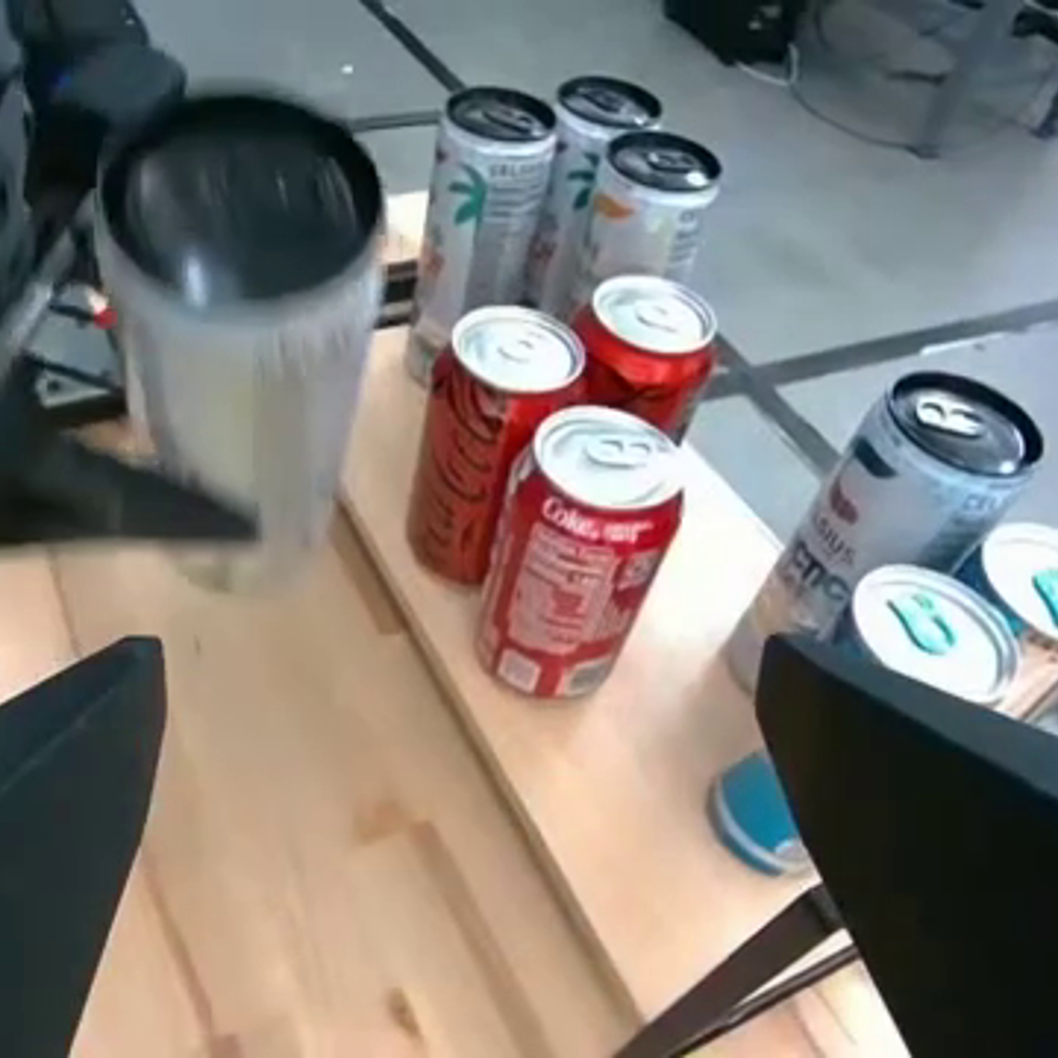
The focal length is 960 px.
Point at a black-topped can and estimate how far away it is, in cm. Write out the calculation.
Position in the image: (495, 151)
Opposite edges: (427, 229), (526, 243)
Size in pixels = √((526 - 427)² + (243 - 229)²) = 100 px
Physical size ≈ 5.0 cm
Distance = focal length × physical size / size in pixels = 960 × 5.0 / 100 = 48.0 cm
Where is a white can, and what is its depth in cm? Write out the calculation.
Position in the image: (239, 186)
Opposite edges: (119, 343), (368, 343)
Size in pixels = 368 - 119 = 249 px
Physical size ≈ 5.0 cm
Distance = focal length × physical size / size in pixels = 960 × 5.0 / 249 = 19.3 cm
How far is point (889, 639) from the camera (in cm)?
29.2
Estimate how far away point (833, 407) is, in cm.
200.1
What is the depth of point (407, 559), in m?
0.468
